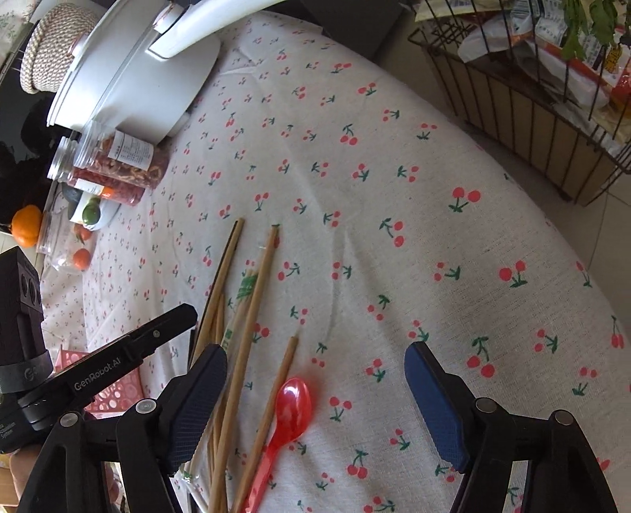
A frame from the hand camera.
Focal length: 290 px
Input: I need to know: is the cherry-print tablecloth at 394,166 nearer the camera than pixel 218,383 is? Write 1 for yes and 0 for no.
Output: 0
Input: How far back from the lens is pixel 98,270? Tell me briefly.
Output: The distance between the lens and pixel 98,270 is 0.41 metres.
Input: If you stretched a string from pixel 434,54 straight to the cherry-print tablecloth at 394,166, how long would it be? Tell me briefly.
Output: distance from pixel 434,54 to the cherry-print tablecloth at 394,166 is roughly 0.26 metres
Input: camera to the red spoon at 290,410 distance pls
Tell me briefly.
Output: Measured from the camera, the red spoon at 290,410 is 0.16 metres away.
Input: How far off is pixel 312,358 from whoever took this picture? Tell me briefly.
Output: Relative to the camera, pixel 312,358 sits at a depth of 0.17 metres.
